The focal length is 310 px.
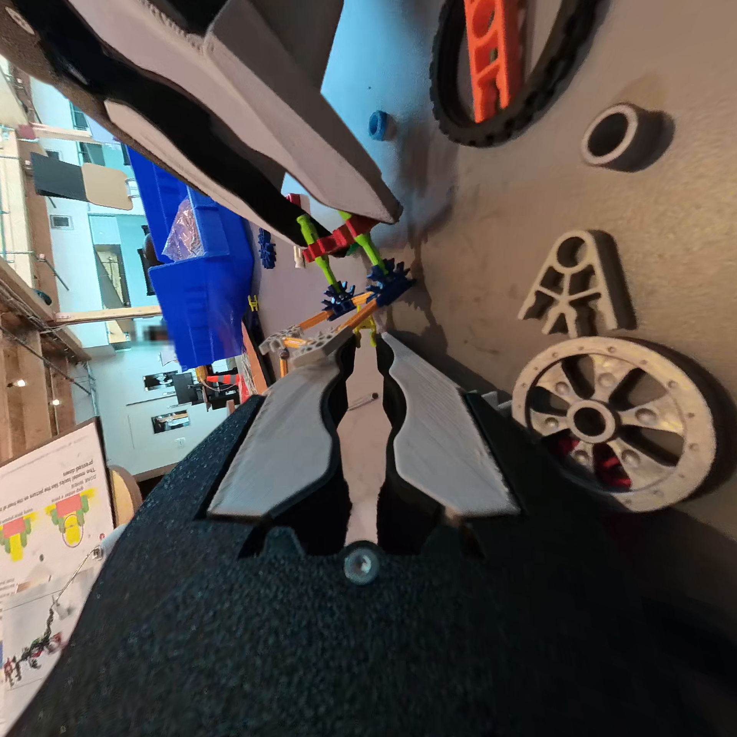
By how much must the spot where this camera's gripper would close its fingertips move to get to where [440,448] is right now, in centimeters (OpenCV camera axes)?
(1.8, 3.6, -7.4)

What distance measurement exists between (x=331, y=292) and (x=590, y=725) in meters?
0.135

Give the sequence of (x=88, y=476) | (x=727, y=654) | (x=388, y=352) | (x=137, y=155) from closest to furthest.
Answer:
(x=727, y=654), (x=388, y=352), (x=88, y=476), (x=137, y=155)

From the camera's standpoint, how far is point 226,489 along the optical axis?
0.068m

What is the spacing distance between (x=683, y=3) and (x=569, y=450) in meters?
0.087

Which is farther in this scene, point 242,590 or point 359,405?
point 359,405

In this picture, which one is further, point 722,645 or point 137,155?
point 137,155

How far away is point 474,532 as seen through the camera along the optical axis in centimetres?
6.0

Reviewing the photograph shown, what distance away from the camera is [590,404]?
7.0 cm

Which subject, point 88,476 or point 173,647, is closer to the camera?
point 173,647

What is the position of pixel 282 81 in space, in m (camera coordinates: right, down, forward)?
(-0.021, -0.071, 0.077)

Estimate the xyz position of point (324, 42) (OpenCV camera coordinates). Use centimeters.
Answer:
(-1.3, -9.4, 9.0)

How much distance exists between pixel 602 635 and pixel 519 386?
5.2 cm

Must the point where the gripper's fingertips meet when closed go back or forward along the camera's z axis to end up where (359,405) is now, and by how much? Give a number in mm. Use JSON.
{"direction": "forward", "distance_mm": 36}

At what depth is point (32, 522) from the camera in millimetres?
307

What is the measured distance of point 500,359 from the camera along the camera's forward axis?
0.097 metres

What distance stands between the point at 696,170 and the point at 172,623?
0.113 meters

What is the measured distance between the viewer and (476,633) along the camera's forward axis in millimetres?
44

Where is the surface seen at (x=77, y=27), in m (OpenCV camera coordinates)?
(-0.090, -0.106, 0.096)

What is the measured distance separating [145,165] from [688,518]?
0.574m

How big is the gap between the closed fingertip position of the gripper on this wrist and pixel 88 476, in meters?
0.317

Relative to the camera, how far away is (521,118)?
0.241 feet

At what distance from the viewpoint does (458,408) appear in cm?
9.0

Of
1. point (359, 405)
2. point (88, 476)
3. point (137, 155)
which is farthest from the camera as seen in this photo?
point (137, 155)

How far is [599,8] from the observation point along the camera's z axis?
6.1 centimetres

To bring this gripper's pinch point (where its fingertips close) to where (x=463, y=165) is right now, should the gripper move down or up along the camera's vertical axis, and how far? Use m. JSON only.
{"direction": "up", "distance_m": 0.047}

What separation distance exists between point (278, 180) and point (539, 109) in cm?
11.2
